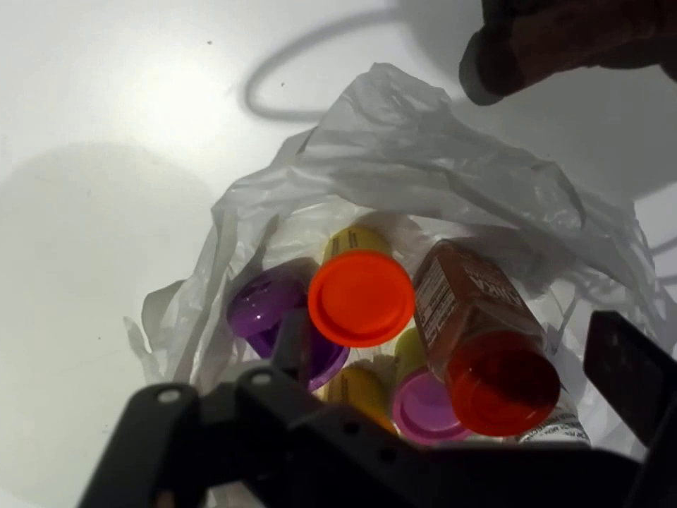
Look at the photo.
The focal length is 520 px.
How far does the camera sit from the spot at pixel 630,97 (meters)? ~0.260 meters
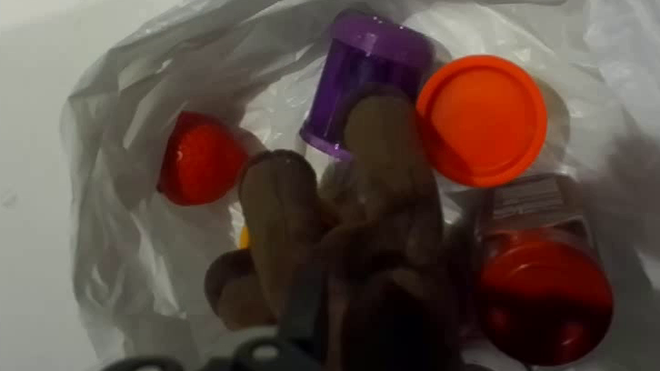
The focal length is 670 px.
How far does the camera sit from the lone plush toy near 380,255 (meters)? ~0.201 meters
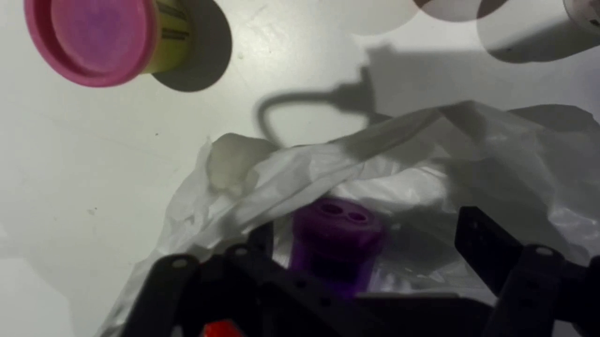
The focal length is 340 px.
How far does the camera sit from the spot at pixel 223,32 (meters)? ~0.176 meters
